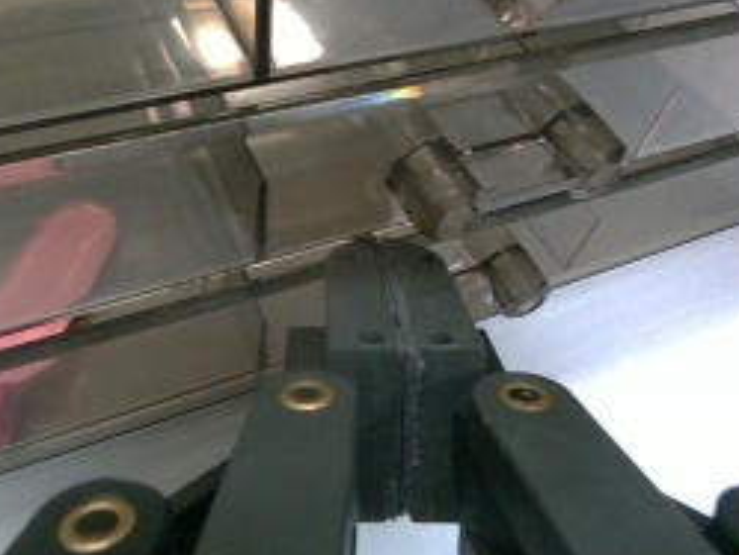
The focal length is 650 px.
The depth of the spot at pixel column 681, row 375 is 5.6 in.
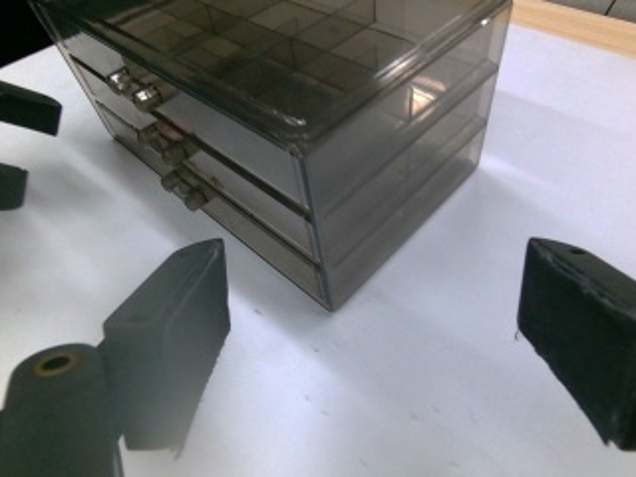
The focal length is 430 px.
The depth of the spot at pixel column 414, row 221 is 9.1 in.
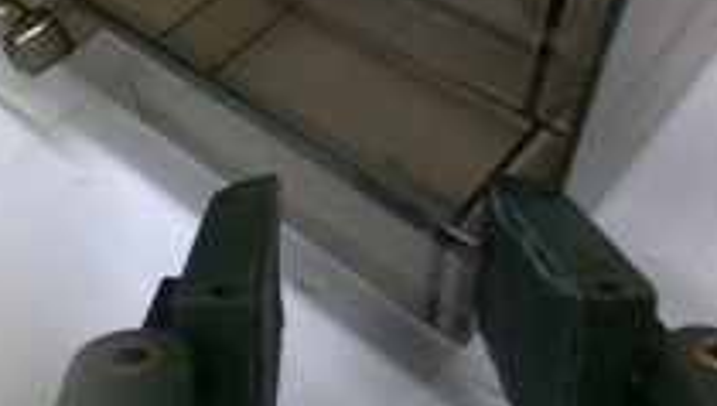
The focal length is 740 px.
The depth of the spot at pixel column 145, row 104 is 5.8 in.
